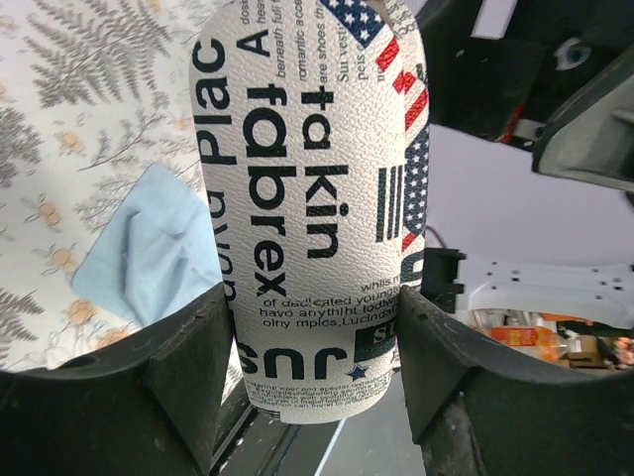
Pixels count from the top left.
- foreground pick, point column 394, row 172 vs point column 176, row 399: point column 176, row 399
- which nearer point column 463, row 326 vs point column 247, row 446: point column 463, row 326
- point column 57, row 250 or point column 155, row 350 nearer camera: point column 155, row 350
- camera depth of point column 272, row 276: 12.1 cm
